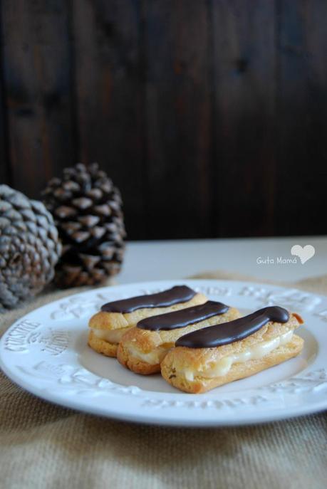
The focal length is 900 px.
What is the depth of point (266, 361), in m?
0.579
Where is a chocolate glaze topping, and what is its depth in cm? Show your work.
Pixel: (233, 329)
Edges: (177, 346), (287, 312)
Apparent size = sqrt((287 - 177)**2 + (346 - 312)**2) = 115 px
Physical size ~ 7.2 cm
Depth = focal length * physical size / apparent size = 900 * 7.2 / 115 = 56.3 cm
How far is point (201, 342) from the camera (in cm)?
55.0
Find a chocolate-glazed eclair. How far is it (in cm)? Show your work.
Pixel: (232, 350)
Edges: (162, 376), (302, 323)
Apparent size = sqrt((302 - 162)**2 + (376 - 323)**2) = 150 px
Physical size ~ 9.3 cm
Depth = focal length * physical size / apparent size = 900 * 9.3 / 150 = 55.8 cm
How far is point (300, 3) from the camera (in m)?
1.076
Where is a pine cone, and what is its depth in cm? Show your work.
Pixel: (87, 225)
Edges: (80, 163), (91, 284)
Apparent size = sqrt((91 - 80)**2 + (284 - 163)**2) = 121 px
Physical size ~ 11.3 cm
Depth = focal length * physical size / apparent size = 900 * 11.3 / 121 = 84.0 cm
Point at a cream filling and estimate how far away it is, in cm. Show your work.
Pixel: (238, 359)
Edges: (187, 379), (292, 334)
Apparent size = sqrt((292 - 187)**2 + (379 - 334)**2) = 114 px
Physical size ~ 7.1 cm
Depth = focal length * physical size / apparent size = 900 * 7.1 / 114 = 56.1 cm
